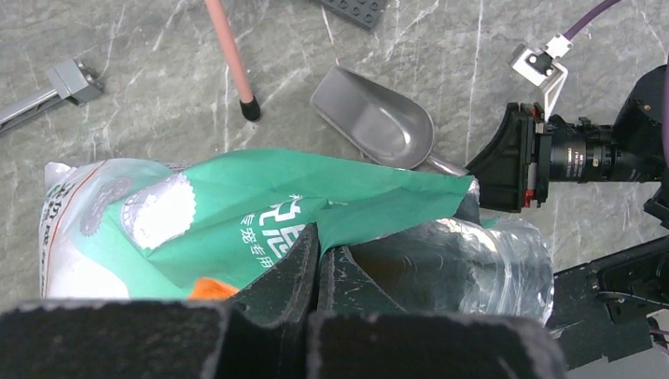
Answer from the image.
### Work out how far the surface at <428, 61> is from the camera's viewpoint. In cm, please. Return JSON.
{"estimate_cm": 48.1}

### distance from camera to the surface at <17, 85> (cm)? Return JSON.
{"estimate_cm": 41.6}

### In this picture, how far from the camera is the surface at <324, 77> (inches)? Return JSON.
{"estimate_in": 18.2}

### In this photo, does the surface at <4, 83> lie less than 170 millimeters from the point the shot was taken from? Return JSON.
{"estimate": false}

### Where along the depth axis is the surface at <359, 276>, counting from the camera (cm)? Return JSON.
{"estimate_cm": 9.6}

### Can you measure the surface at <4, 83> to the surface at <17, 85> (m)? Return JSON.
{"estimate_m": 0.012}

